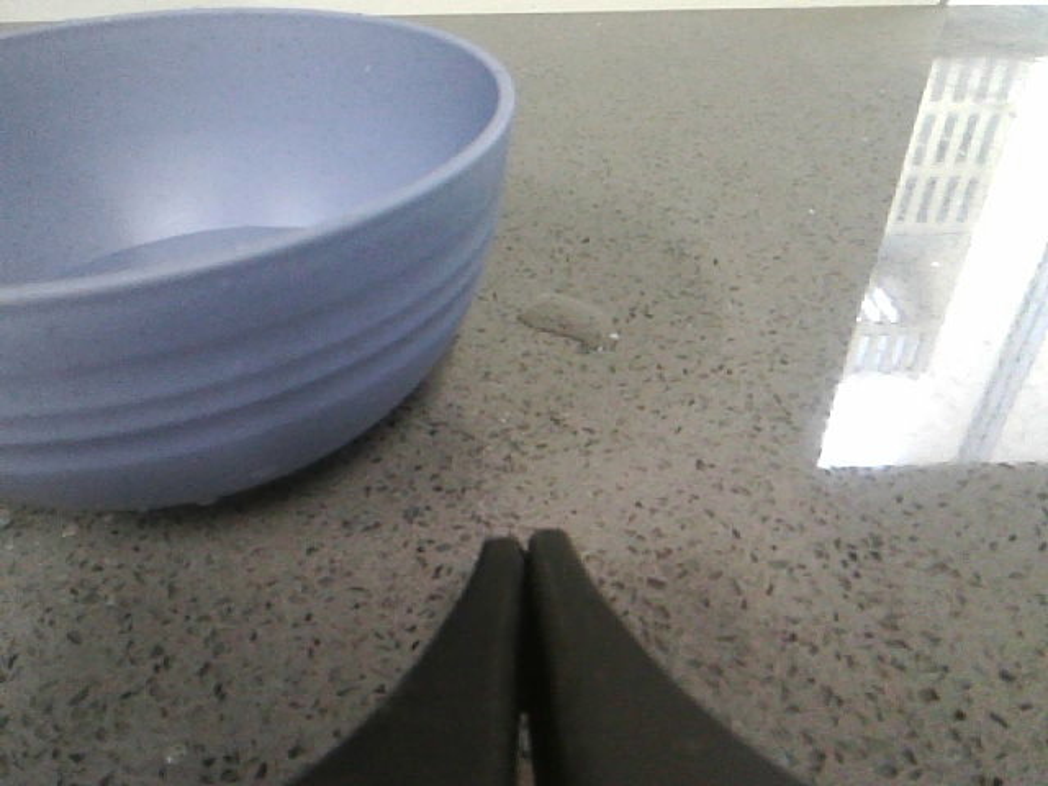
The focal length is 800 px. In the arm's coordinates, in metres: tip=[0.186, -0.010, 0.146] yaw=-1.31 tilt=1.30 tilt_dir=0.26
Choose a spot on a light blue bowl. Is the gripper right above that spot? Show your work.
Light blue bowl: at (249, 197)
Going straight down, the gripper lands at: (541, 709)
Offset right in the picture ≈ -0.080 m
Offset up in the picture ≈ 0.150 m
Picture right, in the arm's axes = (cos(yaw), sin(yaw)) = (cos(-1.31), sin(-1.31)) = (0.258, -0.966)
Picture up, in the arm's axes = (-sin(yaw), cos(yaw)) = (0.966, 0.258)
Move = offset right × picture right + offset up × picture up = -0.080 × (0.258, -0.966) + 0.150 × (0.966, 0.258) = (0.124, 0.116) m
Goal = tip + move = (0.186, -0.010) + (0.124, 0.116) = (0.310, 0.106) m
Distance to move = √(0.124² + 0.116²) = 0.170 m
Lined up (within 0.02 m)? 0.170 ≥ 0.02, so no
